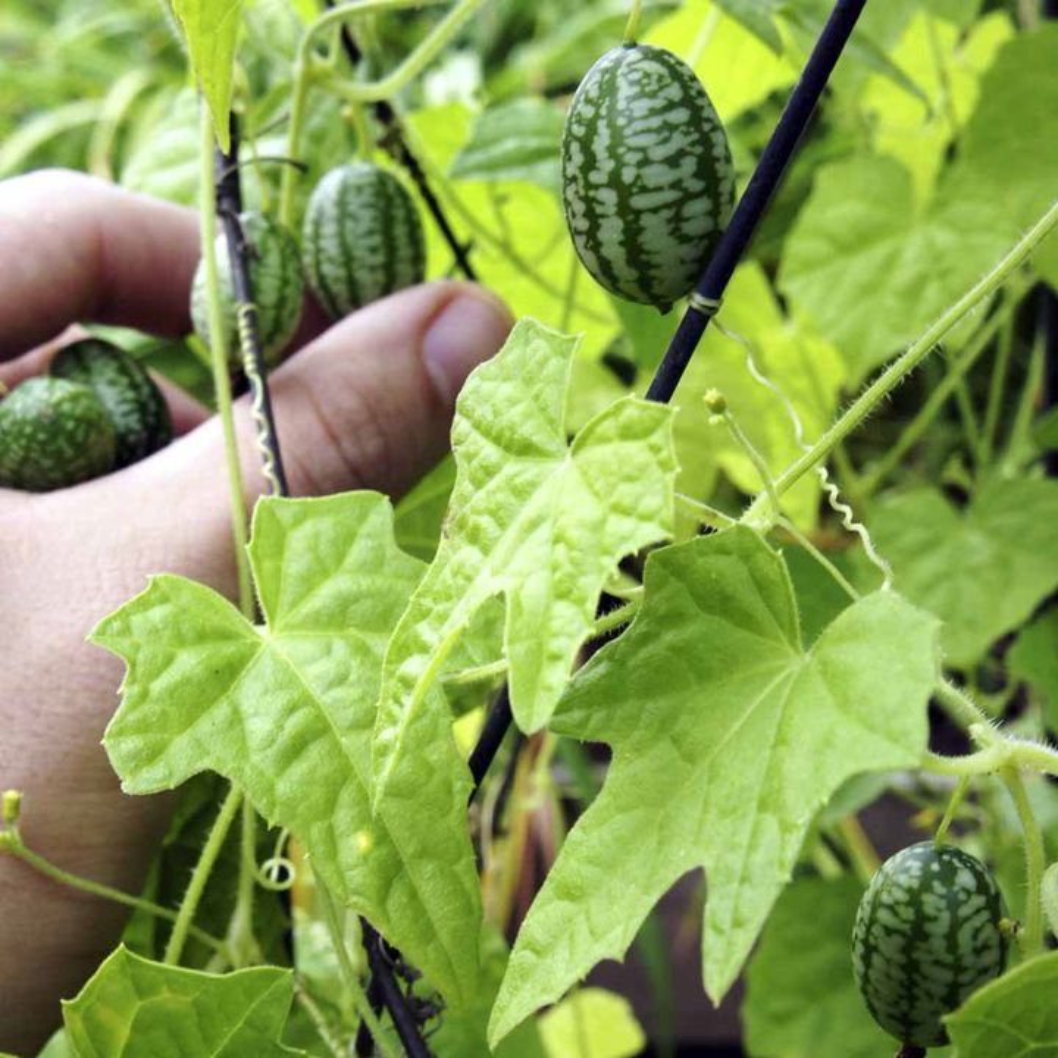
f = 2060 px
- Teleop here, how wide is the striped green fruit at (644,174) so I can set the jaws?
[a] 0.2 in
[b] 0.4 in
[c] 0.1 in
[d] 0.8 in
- d
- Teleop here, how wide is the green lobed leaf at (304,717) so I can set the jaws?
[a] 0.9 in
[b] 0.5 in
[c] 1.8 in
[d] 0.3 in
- c
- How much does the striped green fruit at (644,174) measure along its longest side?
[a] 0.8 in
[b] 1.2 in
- b
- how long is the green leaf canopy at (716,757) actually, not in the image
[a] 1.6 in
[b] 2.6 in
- b
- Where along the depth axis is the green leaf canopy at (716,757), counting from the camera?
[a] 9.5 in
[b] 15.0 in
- a
